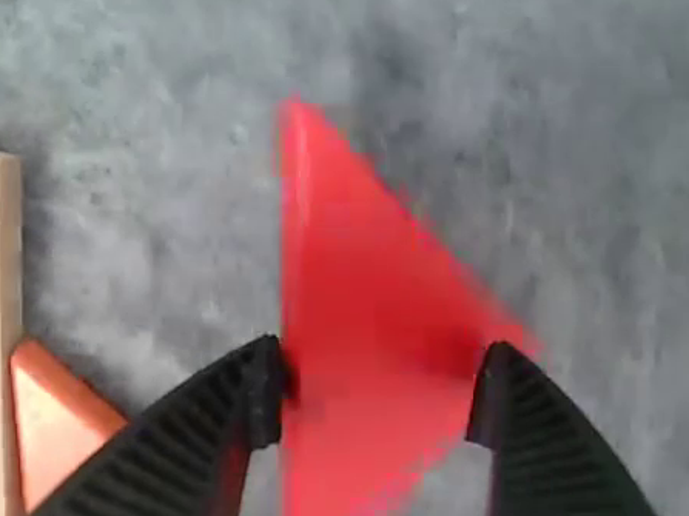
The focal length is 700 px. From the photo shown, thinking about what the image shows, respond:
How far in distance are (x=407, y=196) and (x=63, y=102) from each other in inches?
2.57

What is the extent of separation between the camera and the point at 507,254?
13.7 cm

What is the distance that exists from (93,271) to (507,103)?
0.277ft

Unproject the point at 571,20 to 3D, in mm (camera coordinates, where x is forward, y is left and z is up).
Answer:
(125, -40, 42)

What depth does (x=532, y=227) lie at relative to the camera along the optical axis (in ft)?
0.444

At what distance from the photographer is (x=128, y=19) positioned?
0.121 m

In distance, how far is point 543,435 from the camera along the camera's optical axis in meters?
0.103

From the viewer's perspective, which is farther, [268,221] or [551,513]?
[268,221]

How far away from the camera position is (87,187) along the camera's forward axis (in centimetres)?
12.9

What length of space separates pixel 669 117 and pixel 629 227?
0.021 meters

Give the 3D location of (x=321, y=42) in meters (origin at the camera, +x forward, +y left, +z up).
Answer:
(0.124, 0.004, 0.038)

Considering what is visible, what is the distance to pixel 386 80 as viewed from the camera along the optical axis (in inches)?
4.97

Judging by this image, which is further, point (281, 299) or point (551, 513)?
point (281, 299)

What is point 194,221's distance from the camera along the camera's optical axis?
0.434ft

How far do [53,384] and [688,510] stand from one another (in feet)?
0.441

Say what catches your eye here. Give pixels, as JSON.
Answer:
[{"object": "red triangle", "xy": [366, 284]}]

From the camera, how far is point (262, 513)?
15.2 cm

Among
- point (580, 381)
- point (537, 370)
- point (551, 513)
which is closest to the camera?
point (551, 513)
